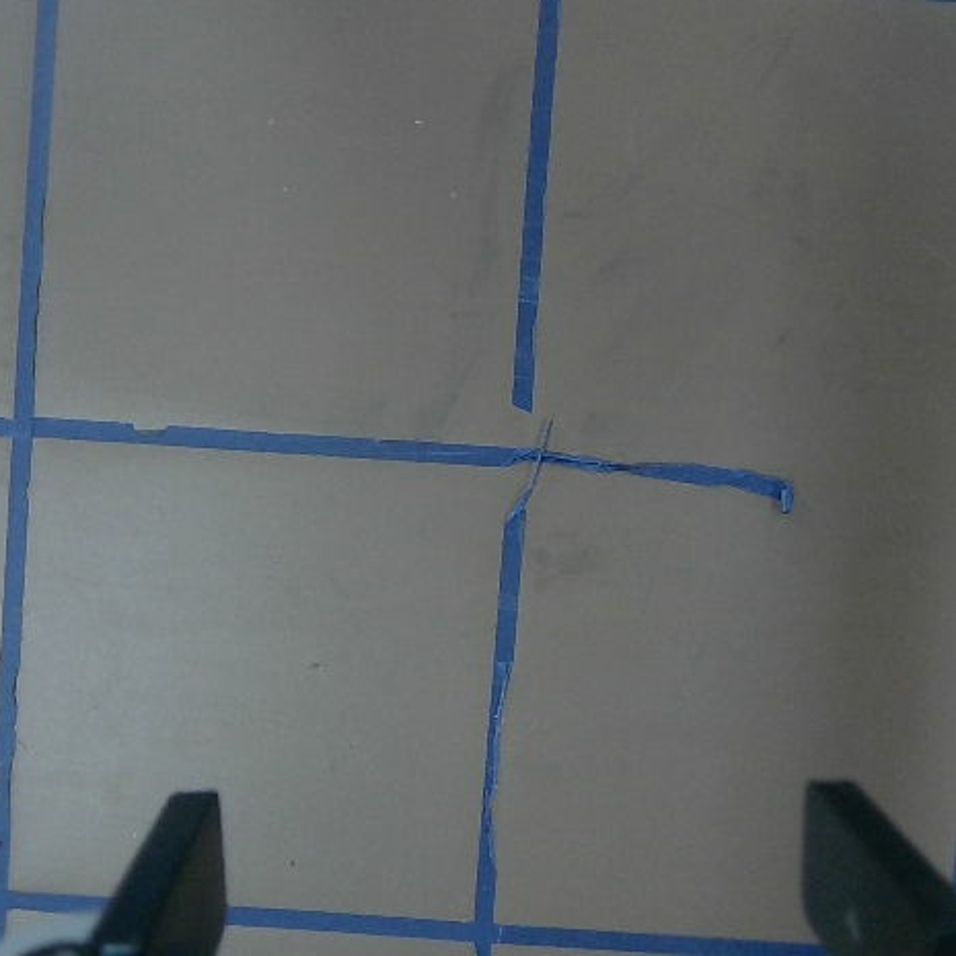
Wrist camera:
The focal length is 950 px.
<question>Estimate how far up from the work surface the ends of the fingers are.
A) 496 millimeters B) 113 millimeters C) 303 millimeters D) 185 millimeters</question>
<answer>C</answer>
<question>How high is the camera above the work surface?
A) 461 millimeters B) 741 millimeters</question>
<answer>A</answer>
